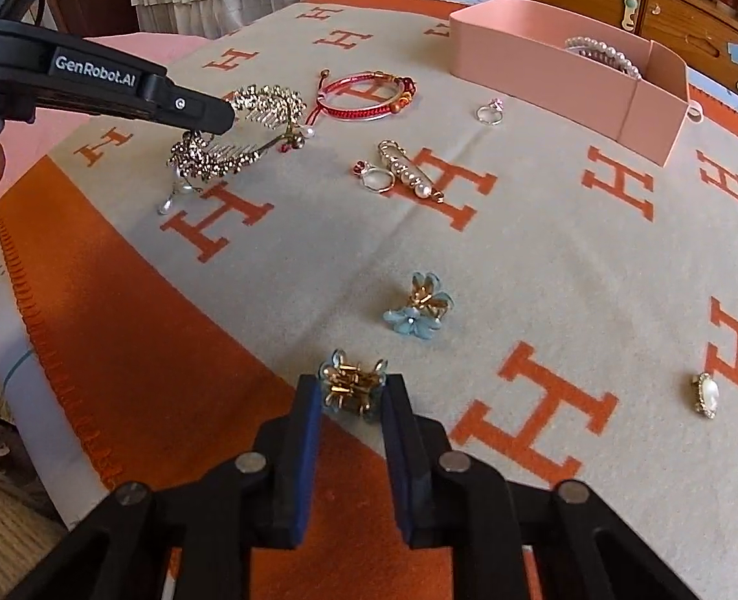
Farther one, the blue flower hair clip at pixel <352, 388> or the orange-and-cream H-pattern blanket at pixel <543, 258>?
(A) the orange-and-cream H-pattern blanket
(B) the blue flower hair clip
(A)
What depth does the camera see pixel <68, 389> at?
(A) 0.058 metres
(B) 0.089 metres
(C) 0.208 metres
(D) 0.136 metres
(D)
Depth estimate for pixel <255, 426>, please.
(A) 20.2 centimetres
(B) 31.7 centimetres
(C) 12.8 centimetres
(C)
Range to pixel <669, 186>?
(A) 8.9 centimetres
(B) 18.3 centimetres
(B)
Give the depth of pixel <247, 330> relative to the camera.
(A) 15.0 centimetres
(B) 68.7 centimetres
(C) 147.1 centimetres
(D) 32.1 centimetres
(A)
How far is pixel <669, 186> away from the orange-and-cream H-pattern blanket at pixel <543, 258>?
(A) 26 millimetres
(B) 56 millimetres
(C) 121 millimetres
(C)
